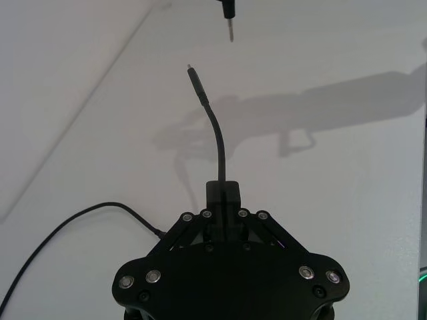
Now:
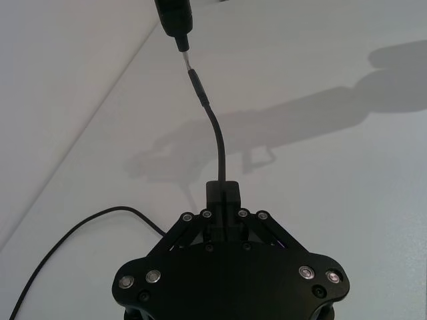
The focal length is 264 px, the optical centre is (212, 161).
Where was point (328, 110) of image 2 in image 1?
[323, 106]
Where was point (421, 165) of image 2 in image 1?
[415, 163]
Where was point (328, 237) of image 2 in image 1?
[321, 236]
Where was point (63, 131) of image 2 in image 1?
[53, 123]
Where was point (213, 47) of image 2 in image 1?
[207, 39]
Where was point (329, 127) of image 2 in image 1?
[324, 123]
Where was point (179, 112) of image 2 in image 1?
[172, 106]
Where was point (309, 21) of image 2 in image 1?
[305, 14]
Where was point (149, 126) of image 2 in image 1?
[141, 120]
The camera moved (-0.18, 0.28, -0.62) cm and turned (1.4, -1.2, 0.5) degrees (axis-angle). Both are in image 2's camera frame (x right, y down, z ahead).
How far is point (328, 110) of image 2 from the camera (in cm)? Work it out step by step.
Match in image 1: (323, 106)
Lens distortion: small
Without the rotation = (323, 106) rotated by (-1.4, 1.2, -0.5) degrees = (329, 111)
Shift in x = 329 - 328 = 1 px, too small to triangulate
Depth by eye ≈ 31.7 cm
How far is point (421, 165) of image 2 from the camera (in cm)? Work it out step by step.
Match in image 1: (415, 163)
Lens distortion: small
Without the rotation = (415, 163) rotated by (-1.4, 1.2, -0.5) degrees = (424, 168)
Shift in x = 424 - 421 = 3 px, too small to triangulate
Depth by eye ≈ 25.0 cm
